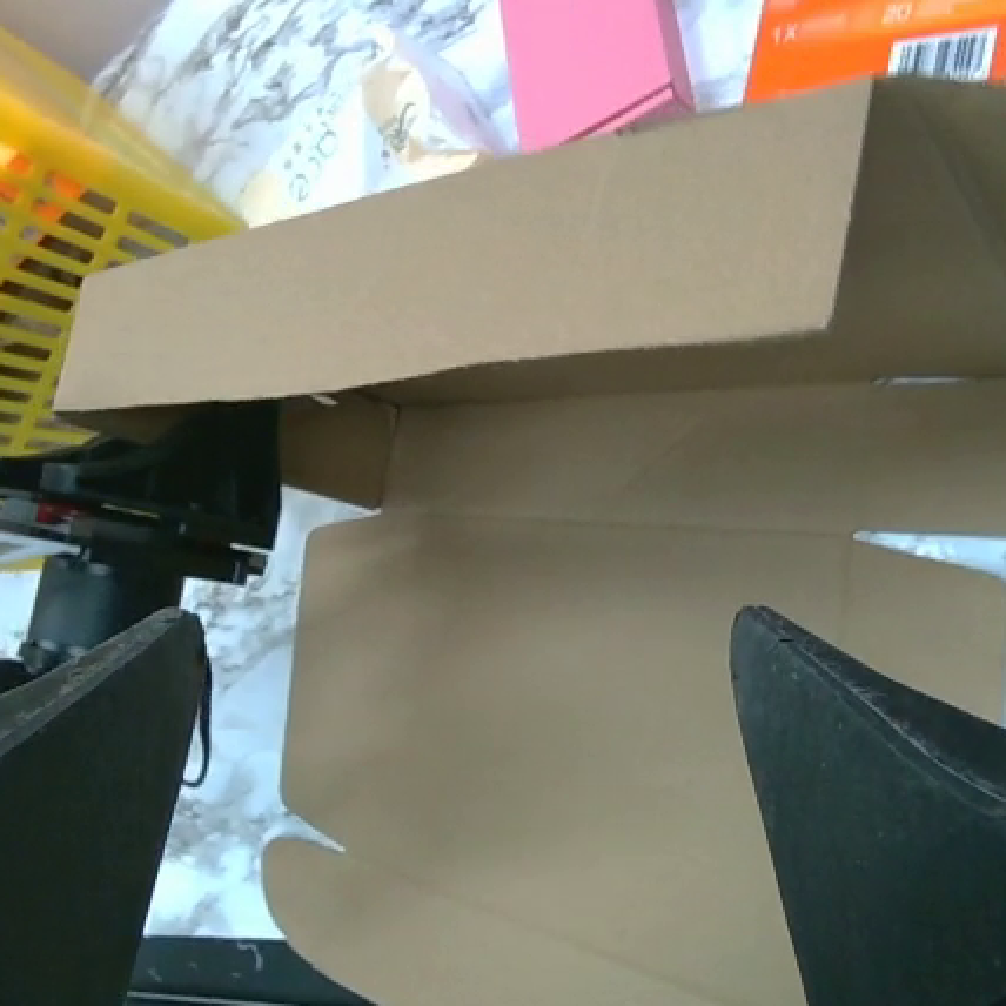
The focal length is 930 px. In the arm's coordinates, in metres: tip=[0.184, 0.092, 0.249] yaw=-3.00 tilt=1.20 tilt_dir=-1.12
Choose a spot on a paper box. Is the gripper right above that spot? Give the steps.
Paper box: pixel (553, 680)
Where the gripper would land: (888, 671)
Offset right in the picture ≈ -0.146 m
Offset up in the picture ≈ 0.001 m
Picture right, in the arm's axes = (cos(yaw), sin(yaw)) = (cos(-3.00), sin(-3.00)) = (-0.990, -0.141)
Picture up, in the arm's axes = (-sin(yaw), cos(yaw)) = (0.141, -0.990)
Move = offset right · picture right + offset up · picture up = -0.146 · (-0.990, -0.141) + 0.001 · (0.141, -0.990) = (0.145, 0.020) m
Goal = tip + move = (0.184, 0.092) + (0.145, 0.020) = (0.329, 0.112) m
Distance to move = √(0.145² + 0.020²) = 0.146 m
Lined up (within 0.02 m)? 0.146 ≥ 0.02, so no
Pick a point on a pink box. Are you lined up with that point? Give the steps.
Pink box: pixel (591, 15)
Where the gripper would land: (888, 671)
Offset right in the picture ≈ -0.094 m
Offset up in the picture ≈ 0.302 m
Picture right, in the arm's axes = (cos(yaw), sin(yaw)) = (cos(-3.00), sin(-3.00)) = (-0.990, -0.141)
Picture up, in the arm's axes = (-sin(yaw), cos(yaw)) = (0.141, -0.990)
Move = offset right · picture right + offset up · picture up = -0.094 · (-0.990, -0.141) + 0.302 · (0.141, -0.990) = (0.136, -0.286) m
Goal = tip + move = (0.184, 0.092) + (0.136, -0.286) = (0.320, -0.194) m
Distance to move = √(0.136² + (-0.286)²) = 0.317 m
Lined up (within 0.02 m)? 0.317 ≥ 0.02, so no
